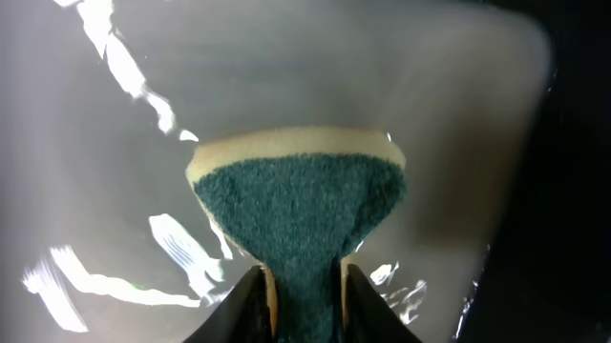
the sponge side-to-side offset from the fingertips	0.005 m left
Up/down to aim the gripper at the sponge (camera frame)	Up
